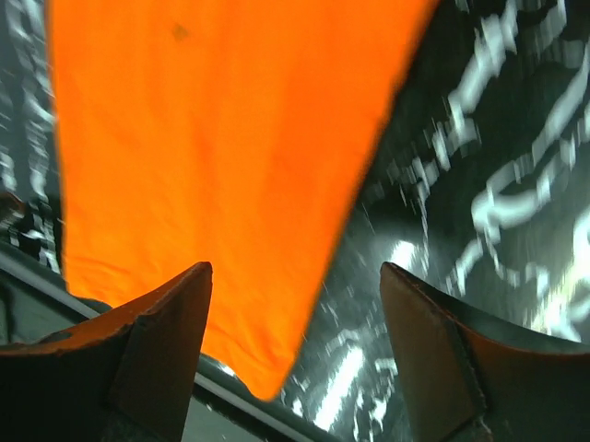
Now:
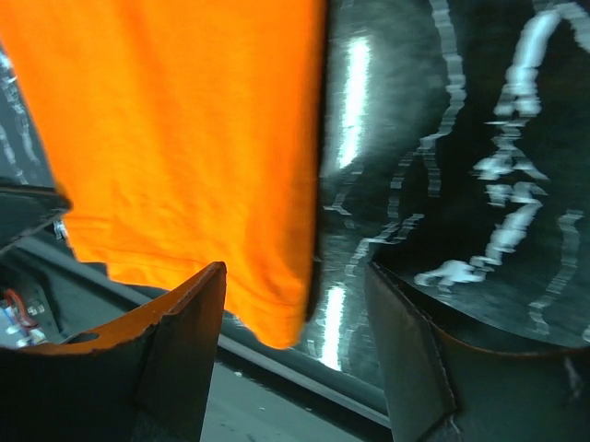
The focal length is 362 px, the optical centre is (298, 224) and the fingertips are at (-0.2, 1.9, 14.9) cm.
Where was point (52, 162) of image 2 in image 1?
[69, 208]
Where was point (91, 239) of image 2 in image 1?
[94, 281]
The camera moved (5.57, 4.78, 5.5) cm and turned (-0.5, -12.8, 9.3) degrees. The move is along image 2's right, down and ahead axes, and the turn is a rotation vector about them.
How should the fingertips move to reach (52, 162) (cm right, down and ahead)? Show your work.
Match in image 1: (69, 208)
Lens distortion: small
With the camera's turn undone = (69, 208) rotated by (0.5, 12.8, -9.3) degrees = (170, 234)
Disparity in x = 170 - 52 = 118 px
Pixels from centre = 170 - 298 = -128 px
Depth = (focal length × move right - pixels from centre × move ahead) / disparity = (362 × 5.57 - (-128) × 5.5) / 118 = (2016.34 - (-704)) / 118 = 2720.34 / 118 = 23.1 cm
Right of the camera ≈ -16.0 cm
Down from the camera ≈ -4.0 cm
From the fingertips = (right, down, depth) - fingertips = (-16.0, -4.0, 23.1) - (-0.2, 1.9, 14.9) = (-15.8, -5.9, 8.2) cm
Between the fingers? no
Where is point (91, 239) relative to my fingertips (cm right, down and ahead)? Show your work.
Match in image 1: (94, 281)
Lens distortion: small
With the camera's turn undone = (94, 281) rotated by (0.5, 12.8, -9.3) degrees = (200, 296)
Disparity in x = 200 - 91 = 109 px
Pixels from centre = 200 - 298 = -98 px
Depth = (focal length × move right - pixels from centre × move ahead) / disparity = (362 × 5.57 - (-98) × 5.5) / 109 = (2016.34 - (-539)) / 109 = 2555.34 / 109 = 23.4 cm
Right of the camera ≈ -13.5 cm
Down from the camera ≈ 1.0 cm
From the fingertips = (right, down, depth) - fingertips = (-13.5, 1.0, 23.4) - (-0.2, 1.9, 14.9) = (-13.3, -0.9, 8.5) cm
Between the fingers? no
